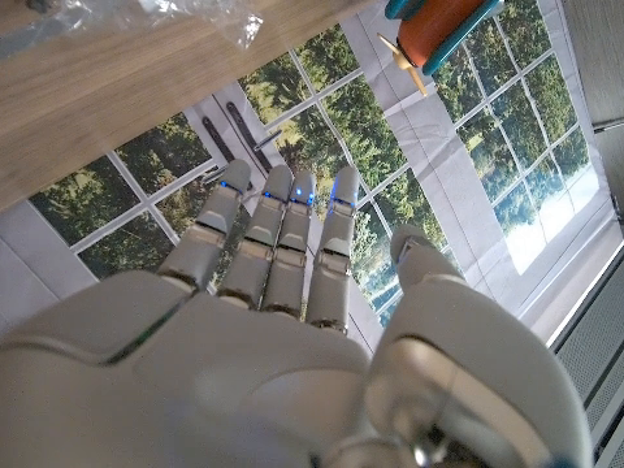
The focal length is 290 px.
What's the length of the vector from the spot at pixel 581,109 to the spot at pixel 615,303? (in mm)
1239 mm
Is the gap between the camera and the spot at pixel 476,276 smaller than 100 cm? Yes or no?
yes
